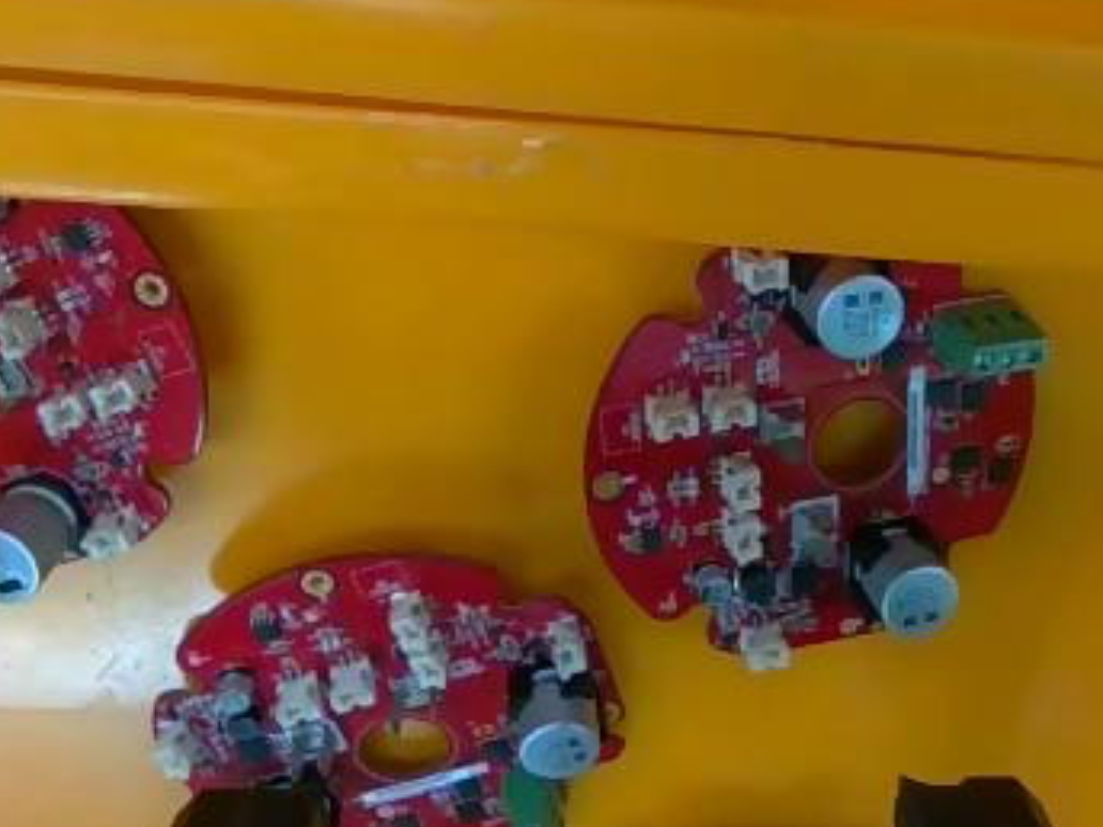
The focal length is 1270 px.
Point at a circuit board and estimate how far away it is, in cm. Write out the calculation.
Location: (328, 668)
Opposite edges: (155, 706), (620, 706)
Size in the image = 620 - 155 = 465 px
Real size ≈ 9.3 cm
Depth = focal length · real size / size in the image = 1270 · 9.3 / 465 = 25.4 cm
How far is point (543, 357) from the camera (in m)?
0.240
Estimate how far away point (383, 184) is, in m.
0.161
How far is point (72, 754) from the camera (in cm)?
26.6
